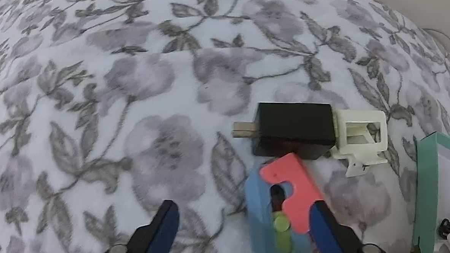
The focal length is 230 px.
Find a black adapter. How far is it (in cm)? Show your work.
Position in the image: (280, 130)
Edges: (232, 130), (334, 131)
Size in the image = sqrt((334 - 232)^2 + (131 - 130)^2) = 102 px
Physical size ≈ 7.0 cm
Depth = focal length * physical size / size in the image = 230 * 7.0 / 102 = 15.8 cm
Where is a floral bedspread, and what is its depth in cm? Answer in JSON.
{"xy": [94, 94], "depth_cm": 17.6}
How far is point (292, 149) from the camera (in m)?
0.153
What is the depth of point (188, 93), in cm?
18.7
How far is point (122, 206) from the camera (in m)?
0.149
